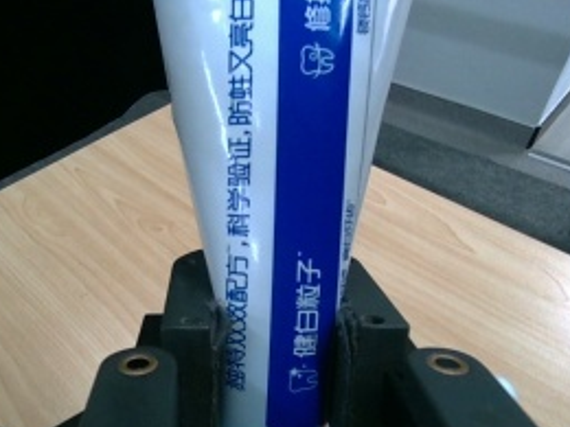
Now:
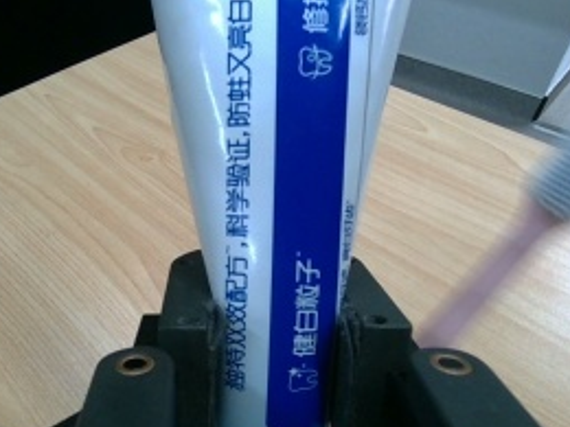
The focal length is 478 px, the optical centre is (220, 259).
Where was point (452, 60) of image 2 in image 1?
[449, 91]
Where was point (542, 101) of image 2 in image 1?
[535, 131]
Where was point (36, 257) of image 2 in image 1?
[73, 314]
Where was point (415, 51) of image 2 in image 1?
[413, 82]
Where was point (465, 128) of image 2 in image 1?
[418, 201]
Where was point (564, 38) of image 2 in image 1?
[553, 72]
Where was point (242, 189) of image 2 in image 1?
moved
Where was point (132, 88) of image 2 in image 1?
[147, 163]
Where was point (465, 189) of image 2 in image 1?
[411, 257]
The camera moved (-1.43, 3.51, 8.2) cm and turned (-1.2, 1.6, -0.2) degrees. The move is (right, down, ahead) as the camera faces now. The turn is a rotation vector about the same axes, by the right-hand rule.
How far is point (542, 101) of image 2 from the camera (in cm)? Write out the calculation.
In image 1: (535, 131)
Lens distortion: small
With the camera's turn undone = (535, 131) rotated by (1.2, -1.6, 0.2) degrees = (518, 124)
Parallax in x = 518 - 542 = -24 px
Pixels from centre = 518 - 220 = 298 px
Depth = (focal length * move right - pixels from centre * move ahead) / parallax = (478 * (-1.43) - 298 * 8.2) / (-24) = (-683.54 - 2443.6) / (-24) = -3127.14 / (-24) = 130.3 cm
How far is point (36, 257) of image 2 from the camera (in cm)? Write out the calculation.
In image 1: (73, 314)
Lens distortion: small
With the camera's turn undone = (73, 314) rotated by (1.2, -1.6, 0.2) degrees = (58, 304)
Parallax in y = 304 - 257 = 47 px
Pixels from centre = 304 - 259 = 45 px
Depth = (focal length * move down - pixels from centre * move ahead) / parallax = (478 * 3.51 - 45 * 8.2) / 47 = (1677.78 - 369) / 47 = 1308.78 / 47 = 27.8 cm
